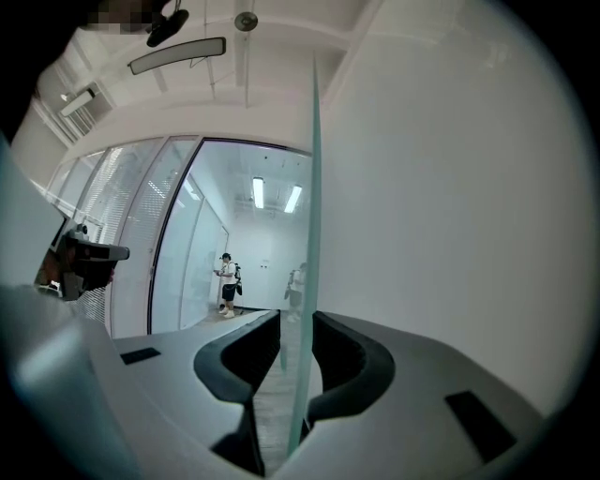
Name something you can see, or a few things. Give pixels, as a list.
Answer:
- wall (469, 187)

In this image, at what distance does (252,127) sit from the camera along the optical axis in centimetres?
123.7

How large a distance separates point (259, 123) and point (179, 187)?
1080mm

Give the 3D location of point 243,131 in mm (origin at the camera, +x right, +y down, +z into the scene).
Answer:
(-588, -1127, 1197)

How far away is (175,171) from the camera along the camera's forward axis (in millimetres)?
953

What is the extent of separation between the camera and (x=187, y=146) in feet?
3.40

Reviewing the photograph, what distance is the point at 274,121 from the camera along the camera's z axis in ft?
4.39

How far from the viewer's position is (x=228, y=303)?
306.6cm

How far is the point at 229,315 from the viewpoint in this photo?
3.02m

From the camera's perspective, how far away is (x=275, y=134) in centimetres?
127.6

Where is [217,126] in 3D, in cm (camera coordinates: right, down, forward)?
(-89.5, -123.5, 114.9)

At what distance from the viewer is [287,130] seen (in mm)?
1335

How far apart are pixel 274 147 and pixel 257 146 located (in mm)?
176
